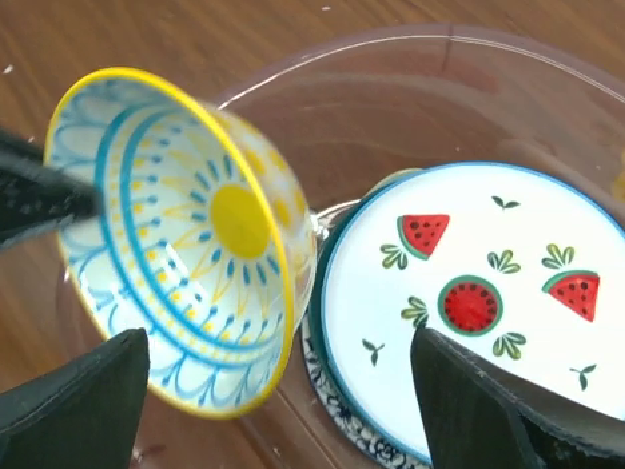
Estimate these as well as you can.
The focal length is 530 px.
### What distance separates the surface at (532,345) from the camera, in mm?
334 mm

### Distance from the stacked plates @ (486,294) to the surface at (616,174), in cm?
10.5 cm

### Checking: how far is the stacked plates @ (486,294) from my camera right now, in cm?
35.0 cm

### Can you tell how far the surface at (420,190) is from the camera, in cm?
37.7 cm

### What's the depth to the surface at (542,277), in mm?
350 mm

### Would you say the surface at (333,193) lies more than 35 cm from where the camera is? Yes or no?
yes

